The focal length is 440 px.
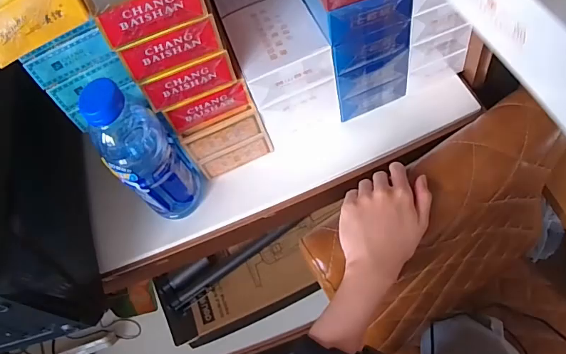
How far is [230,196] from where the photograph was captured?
51.9cm

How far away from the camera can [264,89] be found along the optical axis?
16.84 inches

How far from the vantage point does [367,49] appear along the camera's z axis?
427 millimetres

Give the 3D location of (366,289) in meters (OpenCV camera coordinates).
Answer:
(0.070, 0.100, 0.374)

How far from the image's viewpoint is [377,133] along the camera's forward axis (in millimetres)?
555

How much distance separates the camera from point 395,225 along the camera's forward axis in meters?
0.392

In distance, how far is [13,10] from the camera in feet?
0.829

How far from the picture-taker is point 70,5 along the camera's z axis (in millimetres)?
271

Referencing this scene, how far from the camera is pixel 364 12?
379 mm

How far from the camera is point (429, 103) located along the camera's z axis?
0.541 metres

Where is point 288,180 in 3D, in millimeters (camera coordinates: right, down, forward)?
(7, 5, 531)
